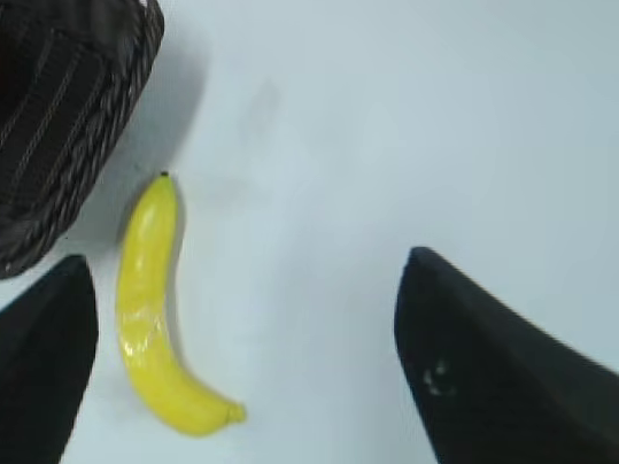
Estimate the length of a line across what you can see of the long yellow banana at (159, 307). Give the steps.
Physical size ≈ 15.6 cm
Endpoints: (131, 215), (199, 436)
Apparent size = √((199 − 131)² + (436 − 215)²) = 231 px
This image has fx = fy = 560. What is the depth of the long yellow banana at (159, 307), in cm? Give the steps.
Depth = focal length × physical size ÷ apparent size = 560 × 15.6 ÷ 231 = 37.8 cm
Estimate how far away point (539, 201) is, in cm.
42.3
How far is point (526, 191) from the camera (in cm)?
42.3
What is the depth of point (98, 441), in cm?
39.4
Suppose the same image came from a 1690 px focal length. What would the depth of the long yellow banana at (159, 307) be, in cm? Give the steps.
Depth = focal length × physical size ÷ apparent size = 1690 × 15.6 ÷ 231 = 114.1 cm
